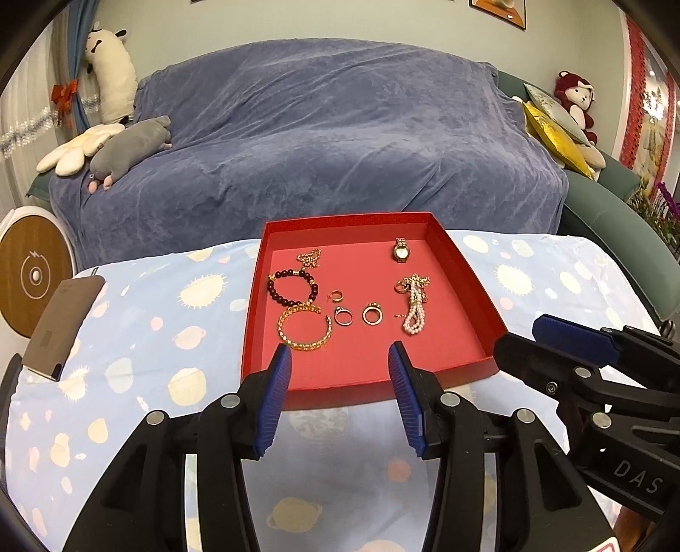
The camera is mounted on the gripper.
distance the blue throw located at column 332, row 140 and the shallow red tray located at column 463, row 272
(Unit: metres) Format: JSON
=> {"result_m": 0.694}
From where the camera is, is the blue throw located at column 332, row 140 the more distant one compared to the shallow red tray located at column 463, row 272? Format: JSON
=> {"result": true}
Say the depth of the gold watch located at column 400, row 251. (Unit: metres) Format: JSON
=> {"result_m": 0.351}
